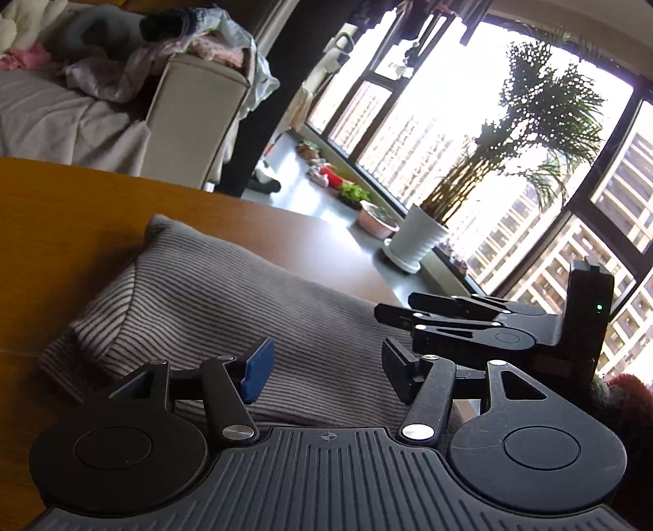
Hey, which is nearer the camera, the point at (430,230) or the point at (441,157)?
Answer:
the point at (430,230)
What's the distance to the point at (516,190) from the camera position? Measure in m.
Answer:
approximately 1.8 m
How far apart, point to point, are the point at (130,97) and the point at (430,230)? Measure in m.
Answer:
approximately 1.8 m
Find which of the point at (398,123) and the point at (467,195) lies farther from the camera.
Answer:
the point at (398,123)
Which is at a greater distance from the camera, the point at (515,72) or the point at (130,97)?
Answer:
the point at (515,72)
